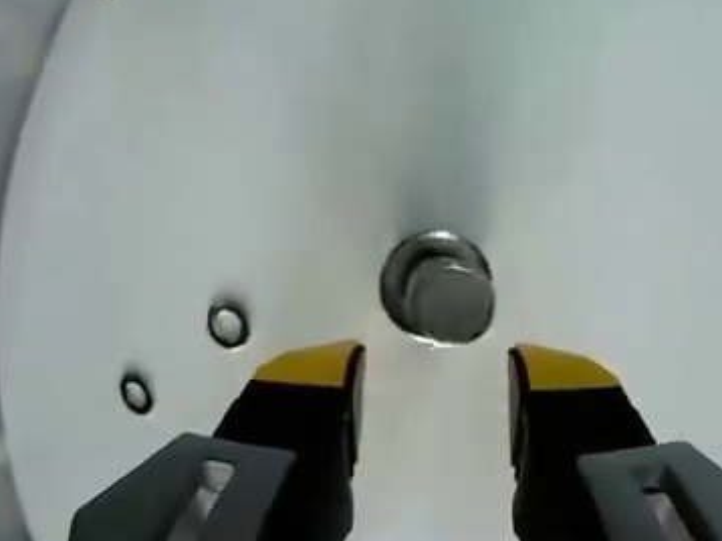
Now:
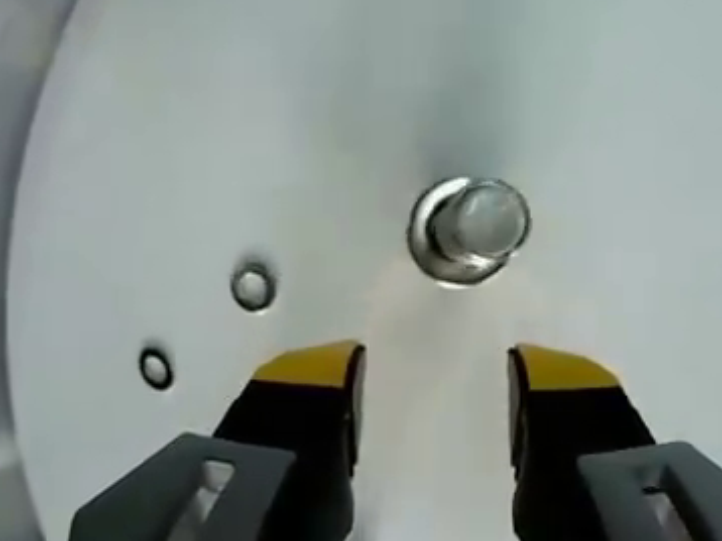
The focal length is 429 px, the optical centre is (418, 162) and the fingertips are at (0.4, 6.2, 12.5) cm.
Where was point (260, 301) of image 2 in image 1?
[236, 338]
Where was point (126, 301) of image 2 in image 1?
[108, 326]
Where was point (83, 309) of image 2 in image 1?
[68, 330]
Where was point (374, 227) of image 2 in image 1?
[352, 265]
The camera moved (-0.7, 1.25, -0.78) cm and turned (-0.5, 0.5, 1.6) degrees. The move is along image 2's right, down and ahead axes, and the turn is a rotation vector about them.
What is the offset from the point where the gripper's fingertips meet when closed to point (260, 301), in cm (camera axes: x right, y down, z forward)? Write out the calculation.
Same point in image 1: (236, 338)
Lens distortion: too large to triangulate
Depth by eye ≈ 14.6 cm
Right of the camera ≈ -5.9 cm
Down from the camera ≈ 5.2 cm
From the fingertips = (right, down, depth) − fingertips = (-5.9, 5.2, 14.6) − (0.4, 6.2, 12.5) = (-6.3, -1.0, 2.1) cm
Between the fingers? no
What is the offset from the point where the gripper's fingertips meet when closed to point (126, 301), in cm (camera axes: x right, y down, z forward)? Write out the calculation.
Same point in image 1: (108, 326)
Lens distortion: too large to triangulate
Depth by eye ≈ 14.5 cm
Right of the camera ≈ -12.5 cm
Down from the camera ≈ 6.0 cm
From the fingertips = (right, down, depth) − fingertips = (-12.5, 6.0, 14.5) − (0.4, 6.2, 12.5) = (-12.9, -0.2, 2.0) cm
Between the fingers? no
